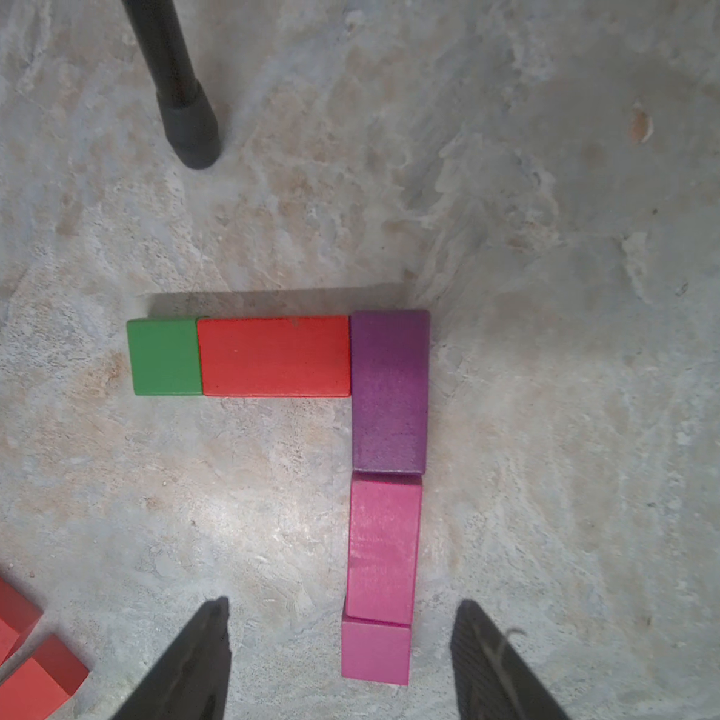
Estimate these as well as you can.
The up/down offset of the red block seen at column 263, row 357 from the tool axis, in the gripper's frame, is 0.023 m up.
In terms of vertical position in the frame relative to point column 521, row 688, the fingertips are further up.
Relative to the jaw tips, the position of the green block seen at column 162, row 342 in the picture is higher.
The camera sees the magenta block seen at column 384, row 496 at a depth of 0.166 m.
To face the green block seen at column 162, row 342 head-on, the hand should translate 0.073 m to the left and 0.027 m up.
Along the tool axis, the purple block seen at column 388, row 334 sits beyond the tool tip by 0.082 m.
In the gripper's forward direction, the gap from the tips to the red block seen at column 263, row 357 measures 0.087 m.
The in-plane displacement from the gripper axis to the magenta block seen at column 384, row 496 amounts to 0.017 m to the right and 0.026 m down.
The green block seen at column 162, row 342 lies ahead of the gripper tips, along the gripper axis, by 0.093 m.
